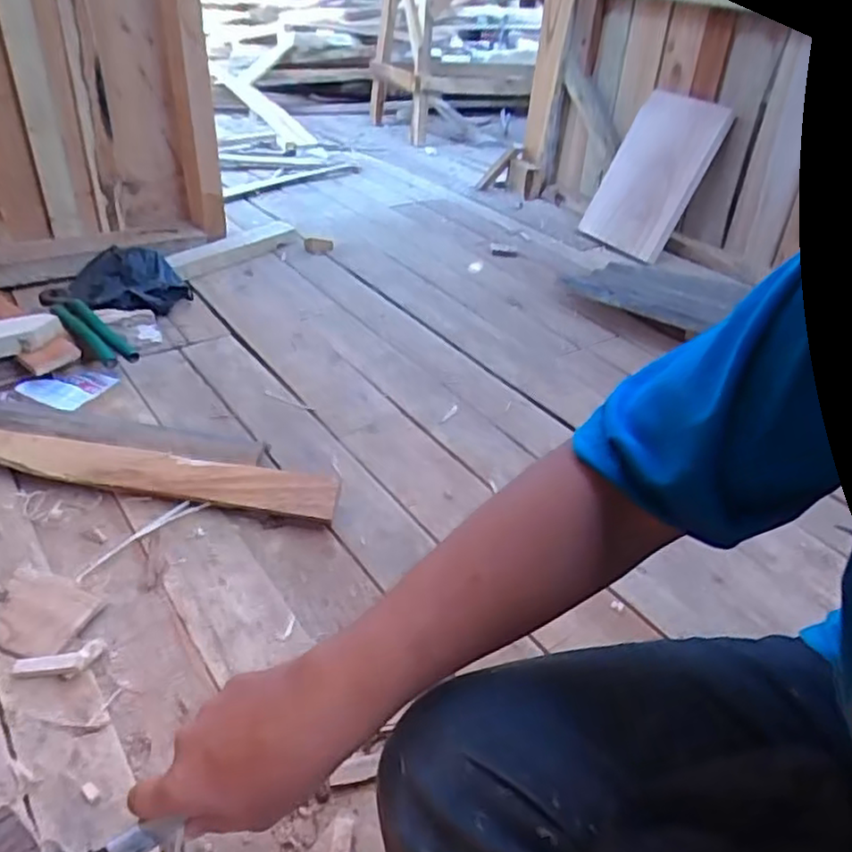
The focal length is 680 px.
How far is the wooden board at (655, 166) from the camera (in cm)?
149.8
